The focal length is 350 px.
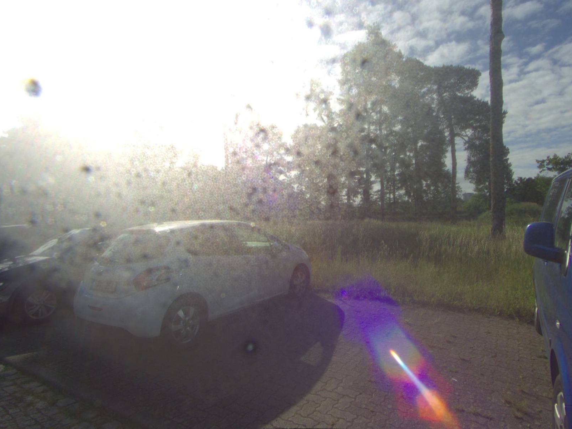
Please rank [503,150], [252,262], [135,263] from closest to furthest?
[135,263] → [252,262] → [503,150]

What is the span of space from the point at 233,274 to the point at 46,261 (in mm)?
3181

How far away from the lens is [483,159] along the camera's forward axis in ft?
131

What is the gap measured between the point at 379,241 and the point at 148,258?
8084mm

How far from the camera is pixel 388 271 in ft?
23.7

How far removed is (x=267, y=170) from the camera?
5809 centimetres

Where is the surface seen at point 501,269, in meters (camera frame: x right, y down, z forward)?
(4.24, 1.04, 6.68)

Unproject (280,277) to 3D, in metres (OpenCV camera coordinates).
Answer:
(-0.09, 0.99, 5.75)

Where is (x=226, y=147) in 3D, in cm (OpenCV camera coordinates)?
(-536, -578, 3207)

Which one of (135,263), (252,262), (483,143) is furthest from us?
(483,143)

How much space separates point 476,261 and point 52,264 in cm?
776

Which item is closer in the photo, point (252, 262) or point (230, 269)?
point (230, 269)

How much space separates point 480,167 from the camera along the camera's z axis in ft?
130

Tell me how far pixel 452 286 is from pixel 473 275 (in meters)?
1.50

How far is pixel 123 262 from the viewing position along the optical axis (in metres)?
4.11

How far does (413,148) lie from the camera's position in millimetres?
51868

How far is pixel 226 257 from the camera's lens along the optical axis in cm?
483

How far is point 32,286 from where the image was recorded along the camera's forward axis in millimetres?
5489

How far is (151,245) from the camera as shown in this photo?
420 centimetres

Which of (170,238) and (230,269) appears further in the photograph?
(230,269)

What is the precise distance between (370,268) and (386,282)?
3.32 feet

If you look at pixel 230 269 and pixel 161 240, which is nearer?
pixel 161 240

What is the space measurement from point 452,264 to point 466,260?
0.49 meters
